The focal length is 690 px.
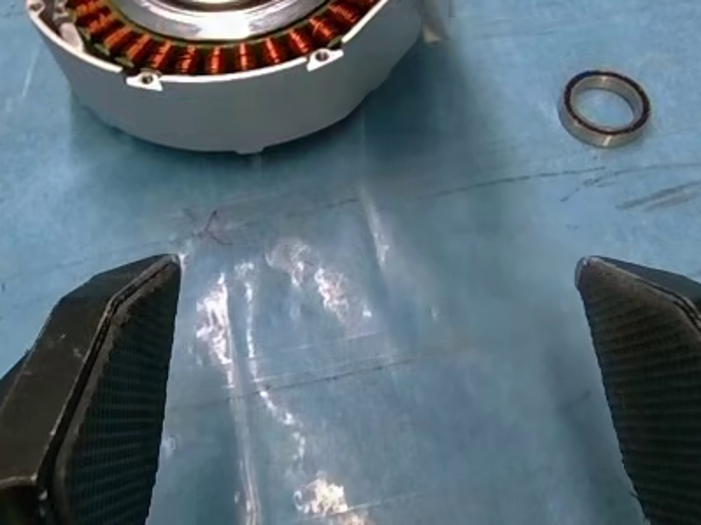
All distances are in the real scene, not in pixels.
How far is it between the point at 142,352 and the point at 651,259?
0.360 feet

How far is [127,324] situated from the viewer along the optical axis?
0.251 feet

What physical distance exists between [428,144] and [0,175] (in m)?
0.102

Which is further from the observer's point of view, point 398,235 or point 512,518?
point 398,235

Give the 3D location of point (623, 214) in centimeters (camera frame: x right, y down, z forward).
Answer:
(5.9, -1.0, 15.2)

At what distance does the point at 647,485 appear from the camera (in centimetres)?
8.8

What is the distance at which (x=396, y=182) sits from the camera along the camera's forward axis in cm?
15.6

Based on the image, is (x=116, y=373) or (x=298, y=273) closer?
(x=116, y=373)

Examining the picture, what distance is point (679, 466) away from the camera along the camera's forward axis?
3.15 inches

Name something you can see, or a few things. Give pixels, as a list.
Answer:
- small dark metal ring [605, 109]

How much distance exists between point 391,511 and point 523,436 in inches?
1.10

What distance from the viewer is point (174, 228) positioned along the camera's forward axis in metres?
0.151

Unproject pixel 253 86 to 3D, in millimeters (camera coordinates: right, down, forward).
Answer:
(-19, -34, 131)

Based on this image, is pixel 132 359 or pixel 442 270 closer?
pixel 132 359

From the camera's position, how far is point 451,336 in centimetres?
14.0

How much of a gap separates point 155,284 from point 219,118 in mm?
59

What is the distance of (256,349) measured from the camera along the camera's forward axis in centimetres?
13.9

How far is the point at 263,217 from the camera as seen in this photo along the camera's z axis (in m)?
0.152
